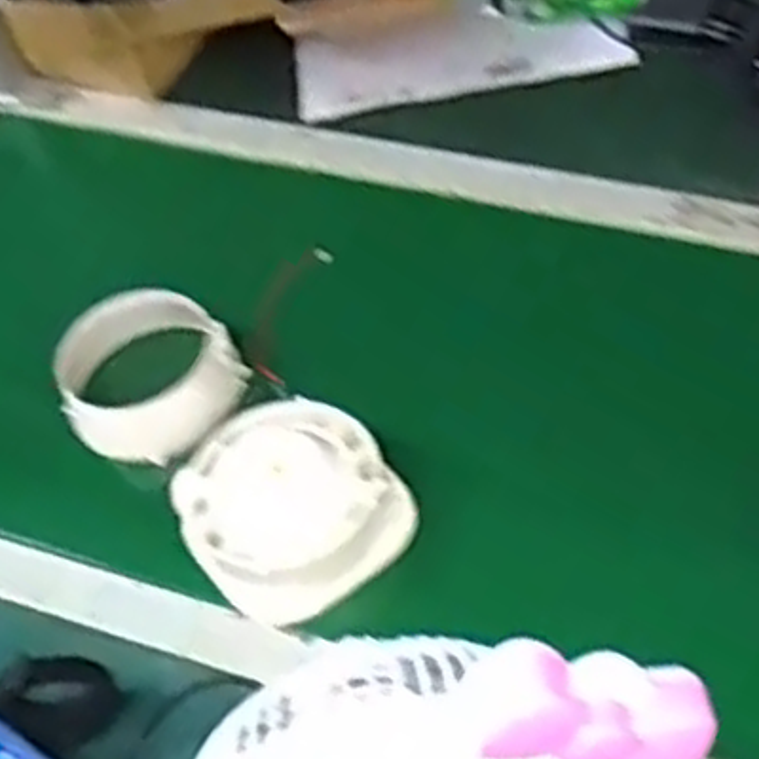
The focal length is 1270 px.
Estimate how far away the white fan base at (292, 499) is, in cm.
87.0
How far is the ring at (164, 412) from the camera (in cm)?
95.1
